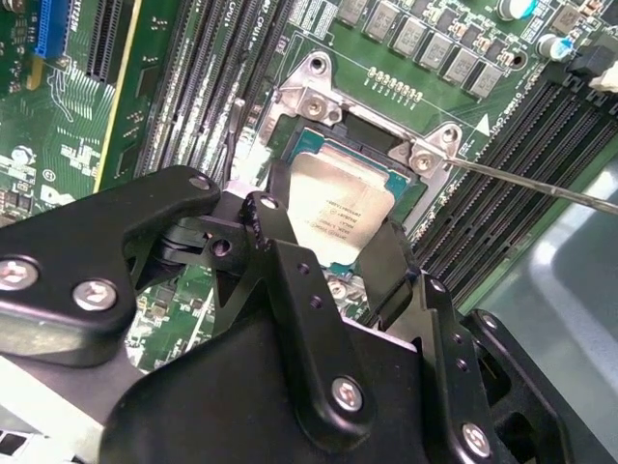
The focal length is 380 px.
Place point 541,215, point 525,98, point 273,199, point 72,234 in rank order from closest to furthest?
point 72,234
point 273,199
point 525,98
point 541,215

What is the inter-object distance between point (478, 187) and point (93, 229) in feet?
0.46

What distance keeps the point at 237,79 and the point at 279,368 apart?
0.11 metres

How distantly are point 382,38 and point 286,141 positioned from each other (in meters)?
0.05

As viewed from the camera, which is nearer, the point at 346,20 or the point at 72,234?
the point at 72,234

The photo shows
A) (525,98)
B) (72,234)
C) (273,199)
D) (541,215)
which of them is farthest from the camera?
(541,215)

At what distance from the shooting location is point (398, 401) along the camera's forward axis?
0.246ft

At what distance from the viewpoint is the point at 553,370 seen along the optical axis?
0.14 meters

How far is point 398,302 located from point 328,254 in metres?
0.05

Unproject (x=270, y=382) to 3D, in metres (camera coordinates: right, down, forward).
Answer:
(-0.006, 0.026, 0.066)

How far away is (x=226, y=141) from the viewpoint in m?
0.15

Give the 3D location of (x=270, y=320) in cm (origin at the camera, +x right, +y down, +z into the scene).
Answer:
(-0.8, 1.9, 7.8)

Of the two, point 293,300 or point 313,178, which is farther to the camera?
point 313,178

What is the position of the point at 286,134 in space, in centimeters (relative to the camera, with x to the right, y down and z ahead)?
(-0.8, -3.7, 14.8)

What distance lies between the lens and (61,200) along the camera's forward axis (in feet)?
0.55

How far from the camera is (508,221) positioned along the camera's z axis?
16.3 cm

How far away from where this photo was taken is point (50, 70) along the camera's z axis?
0.456ft

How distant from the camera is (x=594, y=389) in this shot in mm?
125

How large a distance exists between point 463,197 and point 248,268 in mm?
101

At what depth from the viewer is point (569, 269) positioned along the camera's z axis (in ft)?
0.51

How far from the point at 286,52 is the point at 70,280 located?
105mm

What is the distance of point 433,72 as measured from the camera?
0.445 feet
